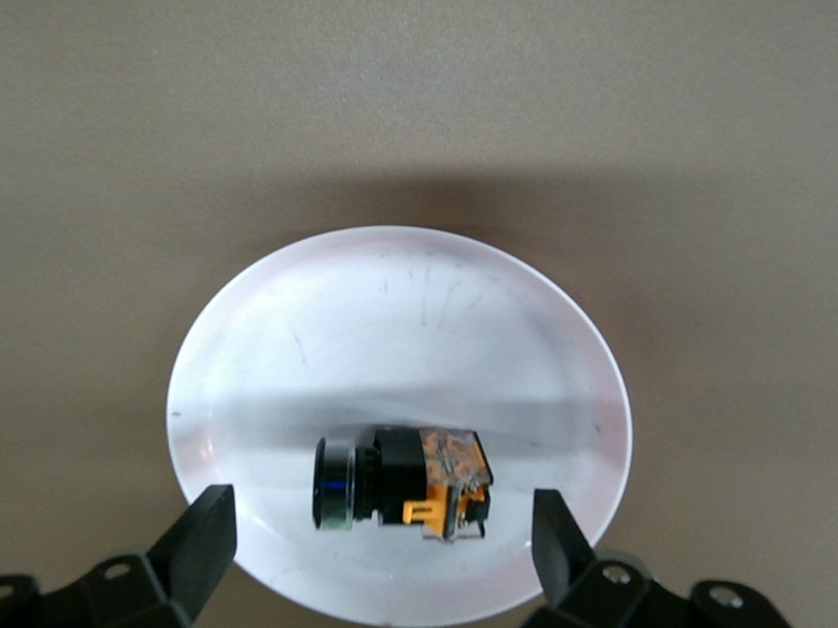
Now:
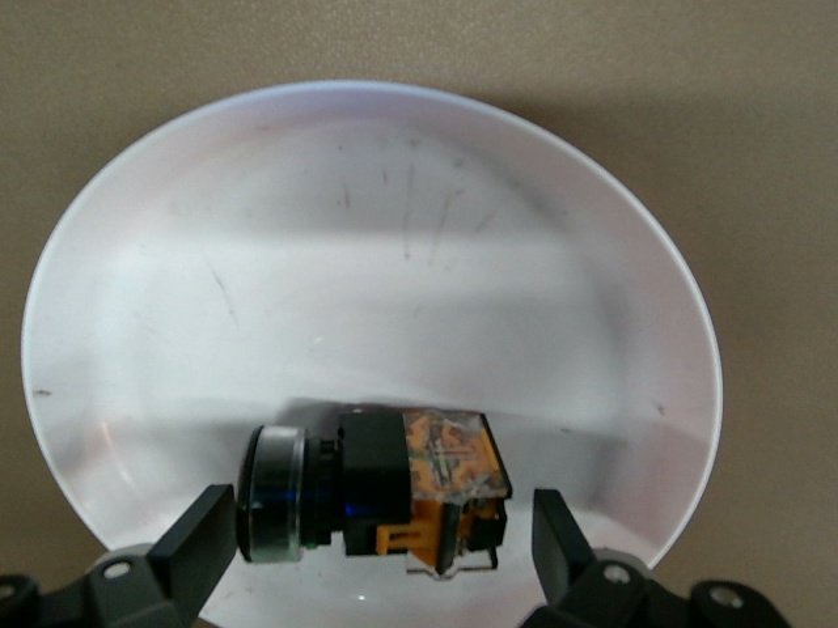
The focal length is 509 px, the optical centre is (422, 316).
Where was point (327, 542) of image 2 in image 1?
[370, 516]
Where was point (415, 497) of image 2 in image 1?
[429, 483]
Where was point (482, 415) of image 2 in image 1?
[474, 432]
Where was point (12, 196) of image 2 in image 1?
[162, 282]
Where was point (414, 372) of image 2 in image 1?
[427, 401]
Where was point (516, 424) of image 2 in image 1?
[498, 438]
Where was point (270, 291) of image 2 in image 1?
[331, 345]
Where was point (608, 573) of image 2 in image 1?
on the gripper
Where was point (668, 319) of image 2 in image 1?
[595, 367]
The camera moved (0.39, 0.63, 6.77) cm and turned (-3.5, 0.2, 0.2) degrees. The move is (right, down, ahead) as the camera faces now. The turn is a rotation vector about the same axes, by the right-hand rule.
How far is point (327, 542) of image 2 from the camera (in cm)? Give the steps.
In image 1: (370, 516)
Lens distortion: small
With the camera's turn undone = (370, 516) rotated by (3.5, -0.2, -0.2) degrees = (370, 481)
Disparity in y = 481 − 542 = -61 px
Pixels from centre = 481 − 316 = 165 px
Depth = (focal length × move down − pixels from centre × move ahead) / disparity = (509 × 0.63 − 165 × 6.77) / (-61) = (320.67 − 1117.05) / (-61) = -796.38 / (-61) = 13.1 cm
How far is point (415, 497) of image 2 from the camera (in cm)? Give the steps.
In image 1: (429, 483)
Lens distortion: small
With the camera's turn undone = (429, 483) rotated by (3.5, -0.2, -0.2) degrees = (428, 449)
Disparity in y = 449 − 497 = -48 px
Pixels from centre = 449 − 316 = 133 px
Depth = (focal length × move down − pixels from centre × move ahead) / disparity = (509 × 0.63 − 133 × 6.77) / (-48) = (320.67 − 900.41) / (-48) = -579.74 / (-48) = 12.1 cm
